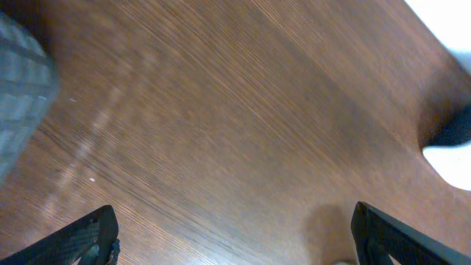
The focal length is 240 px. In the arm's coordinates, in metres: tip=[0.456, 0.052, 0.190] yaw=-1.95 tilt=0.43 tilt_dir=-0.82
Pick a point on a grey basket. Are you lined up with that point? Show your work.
Grey basket: at (28, 73)
Where the gripper would land: (204, 149)
Error right in the picture ≈ -0.138 m
Error up in the picture ≈ 0.071 m
Picture right, in the arm's axes = (cos(yaw), sin(yaw)) = (cos(-1.95), sin(-1.95)) = (-0.370, -0.929)
Picture up, in the arm's axes = (-sin(yaw), cos(yaw)) = (0.929, -0.370)
Move = error right × picture right + error up × picture up = -0.138 × (-0.370, -0.929) + 0.071 × (0.929, -0.370) = (0.117, 0.102) m
Target = tip + move = (0.456, 0.052) + (0.117, 0.102) = (0.573, 0.154) m
Length of the move = √(0.117² + 0.102²) = 0.155 m
Lined up (within 0.02 m)? 0.155 ≥ 0.02, so no
